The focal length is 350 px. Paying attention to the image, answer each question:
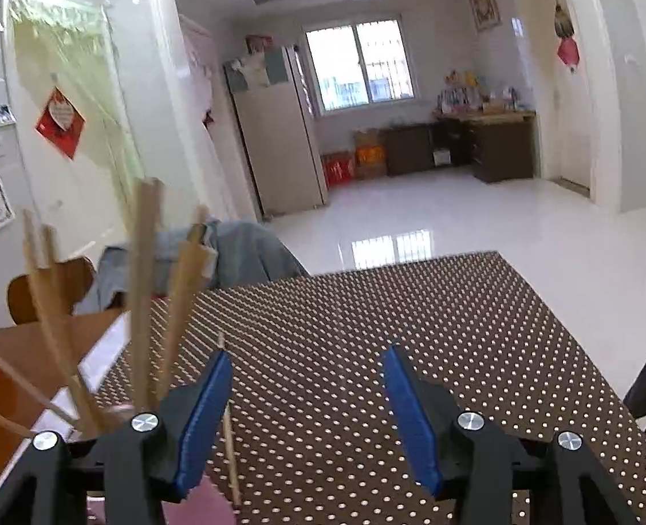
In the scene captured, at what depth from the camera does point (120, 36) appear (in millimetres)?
1638

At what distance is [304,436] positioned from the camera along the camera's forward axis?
0.272 meters

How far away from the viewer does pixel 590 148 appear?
7.022 ft

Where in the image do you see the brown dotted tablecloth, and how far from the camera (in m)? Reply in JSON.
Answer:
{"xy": [364, 347], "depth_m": 0.368}

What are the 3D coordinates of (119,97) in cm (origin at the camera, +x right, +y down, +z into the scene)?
(-125.1, -103.4, 177.1)

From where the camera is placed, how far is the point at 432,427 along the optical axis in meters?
0.076

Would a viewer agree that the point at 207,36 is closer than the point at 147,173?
No

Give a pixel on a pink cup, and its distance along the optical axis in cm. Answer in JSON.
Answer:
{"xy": [198, 524], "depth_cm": 16.9}

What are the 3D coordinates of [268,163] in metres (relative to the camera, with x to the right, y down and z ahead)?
(-0.540, -0.992, 3.432)

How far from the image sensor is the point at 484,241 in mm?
2121

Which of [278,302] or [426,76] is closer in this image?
[278,302]

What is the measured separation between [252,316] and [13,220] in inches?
46.59

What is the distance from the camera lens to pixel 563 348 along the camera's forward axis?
28.8cm

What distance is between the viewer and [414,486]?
207mm

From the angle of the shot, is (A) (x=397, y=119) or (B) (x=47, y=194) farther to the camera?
(A) (x=397, y=119)

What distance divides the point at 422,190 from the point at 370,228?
998 millimetres

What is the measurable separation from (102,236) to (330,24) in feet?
12.636

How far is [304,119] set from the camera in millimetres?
3274

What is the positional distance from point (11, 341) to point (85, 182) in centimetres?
131.2
